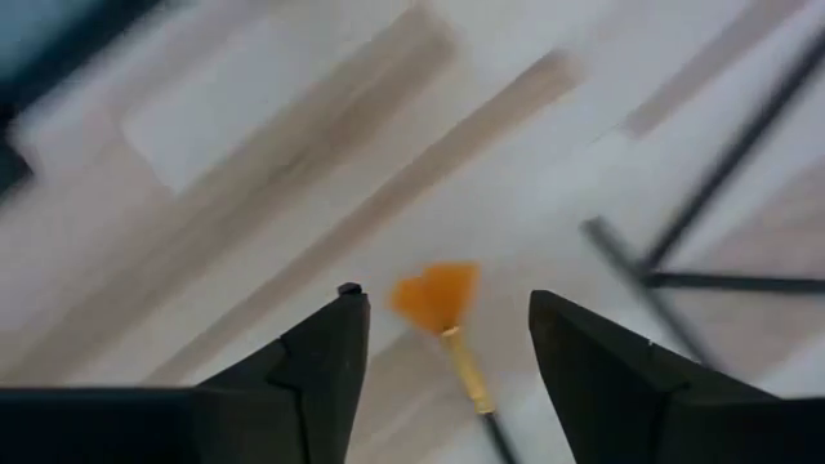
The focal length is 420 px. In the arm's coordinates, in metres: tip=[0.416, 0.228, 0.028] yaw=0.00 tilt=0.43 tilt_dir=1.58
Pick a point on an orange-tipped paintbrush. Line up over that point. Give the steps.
Orange-tipped paintbrush: at (433, 295)
Going straight down, the gripper lands at: (444, 295)
Gap right in the image ≈ -0.003 m
Gap up in the image ≈ 0.000 m
Image right, in the arm's axes = (cos(yaw), sin(yaw)) = (cos(0.00), sin(0.00)) = (1.000, 0.000)
Image up, in the arm's axes = (-sin(yaw), cos(yaw)) = (0.000, 1.000)
Move = gap right * image right + gap up * image up = -0.003 * (1.000, 0.000) + 0.000 * (0.000, 1.000) = (-0.003, 0.000) m
New position = tip + move = (0.416, 0.228) + (-0.003, 0.000) = (0.413, 0.228) m
Length of the move = sqrt((-0.003)^2 + 0.000^2) = 0.003 m
Lined up already (within 0.02 m)? 0.003 < 0.02, so yes
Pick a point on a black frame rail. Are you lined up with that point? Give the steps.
Black frame rail: at (642, 272)
Going straight down, the gripper lands at: (444, 295)
Gap right in the image ≈ 0.069 m
Gap up in the image ≈ 0.008 m
Image right, in the arm's axes = (cos(yaw), sin(yaw)) = (cos(0.00), sin(0.00)) = (1.000, 0.000)
Image up, in the arm's axes = (-sin(yaw), cos(yaw)) = (0.000, 1.000)
Move = gap right * image right + gap up * image up = 0.069 * (1.000, 0.000) + 0.008 * (0.000, 1.000) = (0.069, 0.008) m
New position = tip + move = (0.416, 0.228) + (0.069, 0.008) = (0.485, 0.236) m
Length of the move = sqrt(0.069^2 + 0.008^2) = 0.069 m
Lined up (within 0.02 m)? 0.069 >= 0.02, so no
